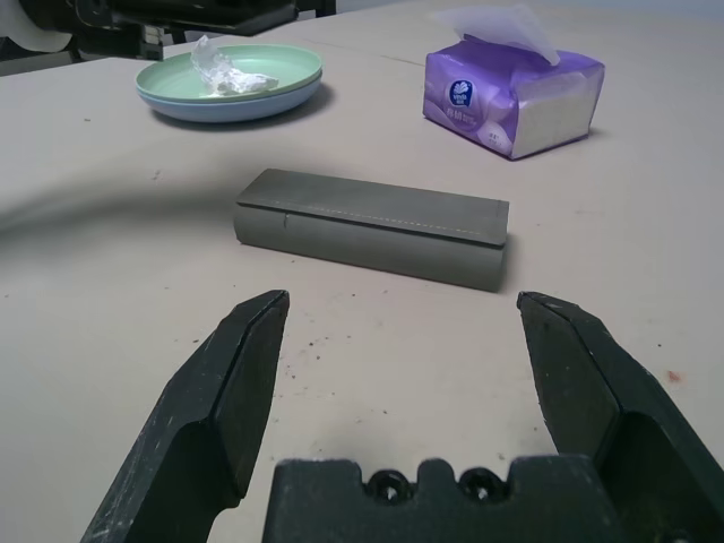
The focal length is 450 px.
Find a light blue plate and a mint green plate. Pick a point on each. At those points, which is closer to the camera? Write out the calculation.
Light blue plate: at (227, 112), depth ~ 39.5 cm
Mint green plate: at (172, 79), depth ~ 47.8 cm
Comparison: 39.5 < 47.8
Closer to the camera: light blue plate
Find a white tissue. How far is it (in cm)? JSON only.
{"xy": [224, 79], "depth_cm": 39.8}
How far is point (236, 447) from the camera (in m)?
0.085
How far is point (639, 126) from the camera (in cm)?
41.0
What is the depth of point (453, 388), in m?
0.179
